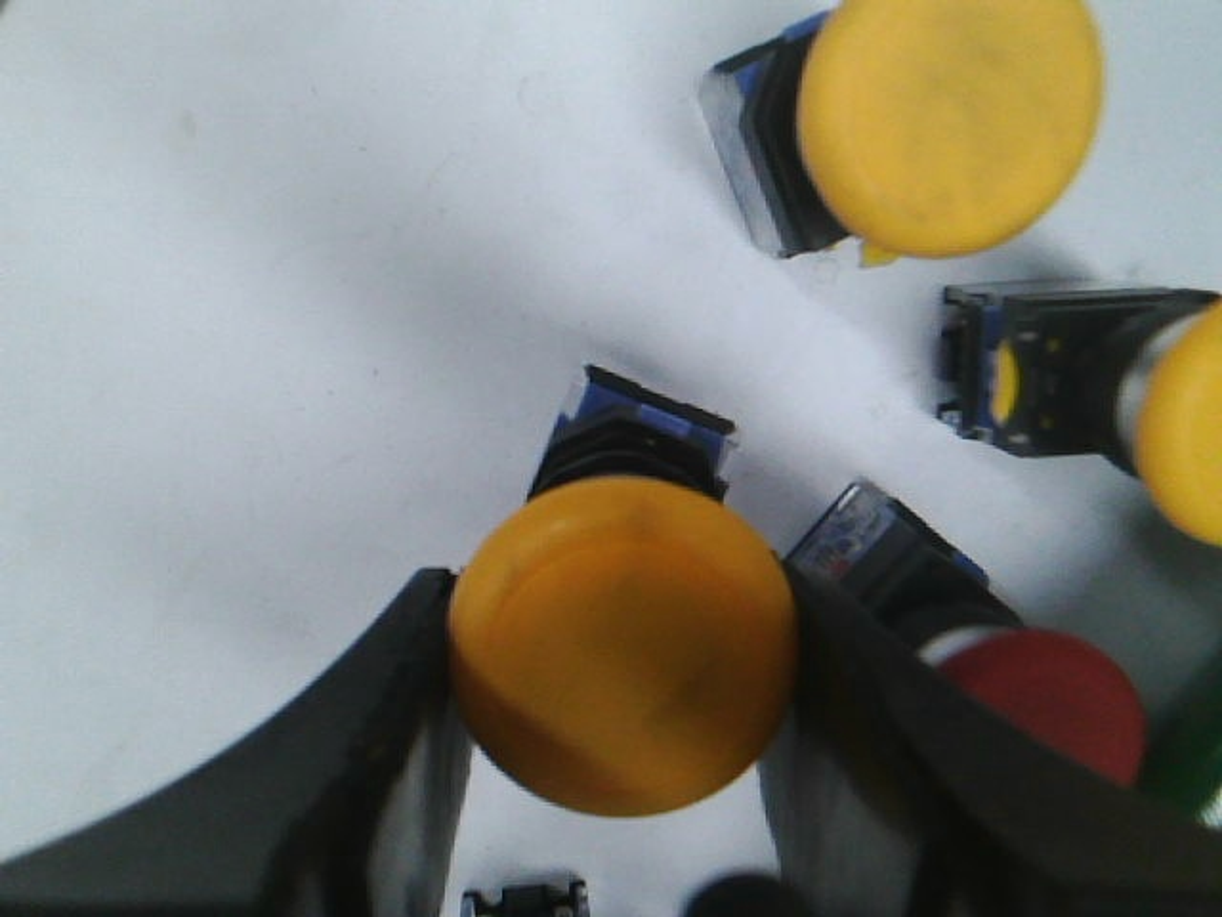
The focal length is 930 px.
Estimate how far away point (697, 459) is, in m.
0.154
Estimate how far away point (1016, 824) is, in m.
0.064
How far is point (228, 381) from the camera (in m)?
0.186
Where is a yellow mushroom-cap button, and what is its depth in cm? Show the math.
Pixel: (625, 625)
Edges: (451, 646), (795, 646)
Apparent span = 795 - 451 = 344 px
True span ~ 3.8 cm
Distance = focal length * true span / apparent span = 930 * 3.8 / 344 = 10.3 cm
